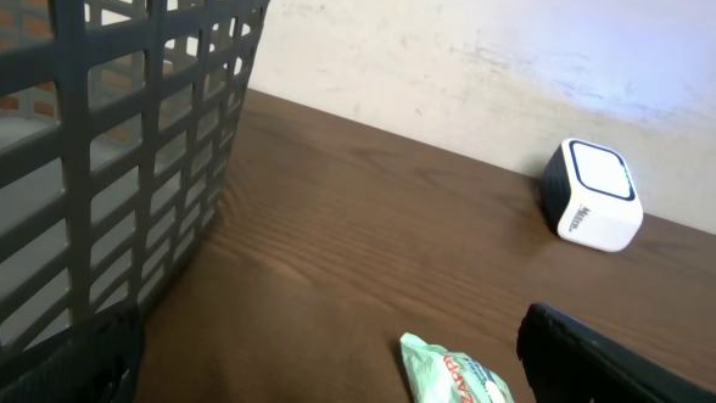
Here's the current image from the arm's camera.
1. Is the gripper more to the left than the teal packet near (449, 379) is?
yes
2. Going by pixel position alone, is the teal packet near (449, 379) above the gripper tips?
no
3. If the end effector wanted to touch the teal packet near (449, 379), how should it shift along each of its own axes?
74 millimetres right; 138 millimetres down; 91 millimetres forward
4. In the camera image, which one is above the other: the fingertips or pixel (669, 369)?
the fingertips
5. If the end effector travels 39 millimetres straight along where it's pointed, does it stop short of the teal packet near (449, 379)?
yes
